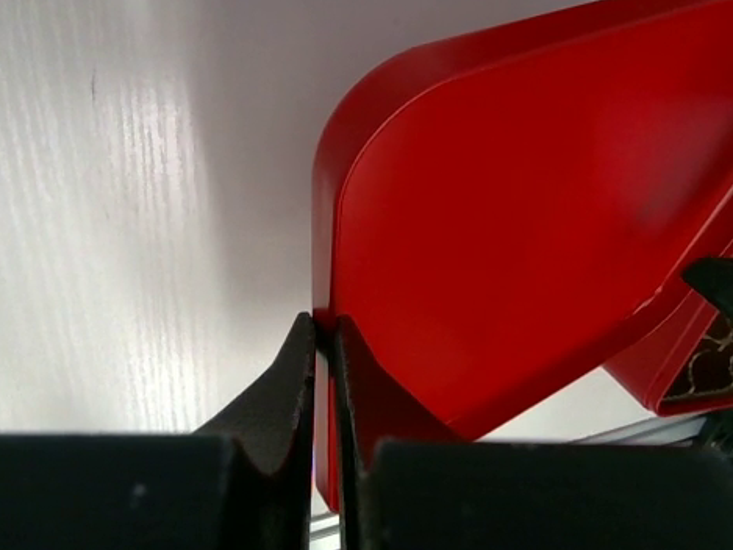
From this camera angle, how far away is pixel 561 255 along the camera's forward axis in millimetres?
202

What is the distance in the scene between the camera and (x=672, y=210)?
227mm

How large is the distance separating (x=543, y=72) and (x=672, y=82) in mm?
55

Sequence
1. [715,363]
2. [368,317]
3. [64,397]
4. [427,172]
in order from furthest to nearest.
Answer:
[715,363] → [64,397] → [368,317] → [427,172]

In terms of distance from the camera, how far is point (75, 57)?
0.603 ft

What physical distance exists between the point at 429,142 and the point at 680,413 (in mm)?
317

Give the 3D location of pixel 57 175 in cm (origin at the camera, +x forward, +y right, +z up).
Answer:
(20.2, -10.5, 3.4)

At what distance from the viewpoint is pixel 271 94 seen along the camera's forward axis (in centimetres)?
21.8

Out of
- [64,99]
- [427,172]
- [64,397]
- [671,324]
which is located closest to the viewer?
[427,172]

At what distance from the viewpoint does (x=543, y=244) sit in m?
0.190

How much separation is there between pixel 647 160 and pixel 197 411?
22.1 centimetres

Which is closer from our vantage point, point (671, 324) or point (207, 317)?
point (207, 317)

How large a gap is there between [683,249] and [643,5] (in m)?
0.152

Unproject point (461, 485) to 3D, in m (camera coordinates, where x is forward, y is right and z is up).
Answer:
(0.033, 0.005, -0.011)

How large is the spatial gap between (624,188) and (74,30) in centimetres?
17.8

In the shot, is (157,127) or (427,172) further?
(157,127)

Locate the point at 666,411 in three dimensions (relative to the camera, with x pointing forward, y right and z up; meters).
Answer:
(0.370, 0.176, -0.080)

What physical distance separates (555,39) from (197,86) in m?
0.130

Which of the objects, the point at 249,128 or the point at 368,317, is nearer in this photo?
the point at 368,317

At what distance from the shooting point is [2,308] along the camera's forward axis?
22.1 centimetres

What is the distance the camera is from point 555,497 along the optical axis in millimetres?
33

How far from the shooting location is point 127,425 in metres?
0.281

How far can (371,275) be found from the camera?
0.153 metres
